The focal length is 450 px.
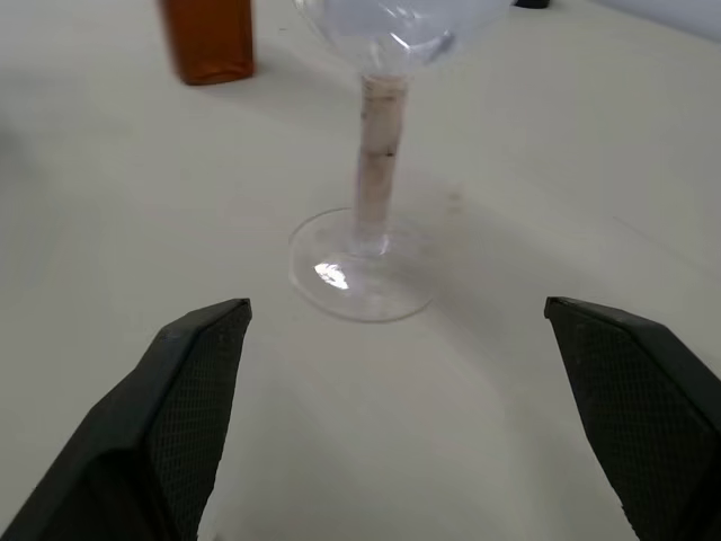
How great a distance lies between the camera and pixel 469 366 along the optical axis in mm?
161

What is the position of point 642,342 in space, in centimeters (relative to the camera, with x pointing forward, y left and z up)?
(7.1, -4.6, -1.2)

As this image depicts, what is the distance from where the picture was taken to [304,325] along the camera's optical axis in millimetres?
170

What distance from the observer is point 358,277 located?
192 mm

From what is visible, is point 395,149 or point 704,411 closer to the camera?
point 704,411

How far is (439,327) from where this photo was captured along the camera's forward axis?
176 millimetres

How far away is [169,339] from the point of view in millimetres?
72

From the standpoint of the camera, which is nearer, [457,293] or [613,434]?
[613,434]

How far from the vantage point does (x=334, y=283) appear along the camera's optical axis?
0.19 m

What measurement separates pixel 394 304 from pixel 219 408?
0.11m

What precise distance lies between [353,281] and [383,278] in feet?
0.04

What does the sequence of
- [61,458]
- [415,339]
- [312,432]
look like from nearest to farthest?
[61,458] < [312,432] < [415,339]

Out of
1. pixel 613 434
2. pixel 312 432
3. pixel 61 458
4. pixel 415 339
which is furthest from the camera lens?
pixel 415 339

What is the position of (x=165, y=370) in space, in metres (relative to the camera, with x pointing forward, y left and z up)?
(0.065, 0.028, -0.015)

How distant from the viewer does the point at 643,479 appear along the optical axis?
69 millimetres

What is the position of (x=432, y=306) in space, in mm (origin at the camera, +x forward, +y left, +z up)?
(184, -32, -15)

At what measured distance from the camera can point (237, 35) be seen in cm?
29.8

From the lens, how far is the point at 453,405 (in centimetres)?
14.7

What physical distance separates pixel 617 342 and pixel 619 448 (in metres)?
0.02

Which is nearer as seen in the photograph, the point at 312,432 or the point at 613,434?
the point at 613,434

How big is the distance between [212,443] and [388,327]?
0.348ft

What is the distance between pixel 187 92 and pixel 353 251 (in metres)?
0.19

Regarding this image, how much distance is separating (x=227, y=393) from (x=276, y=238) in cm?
12.7
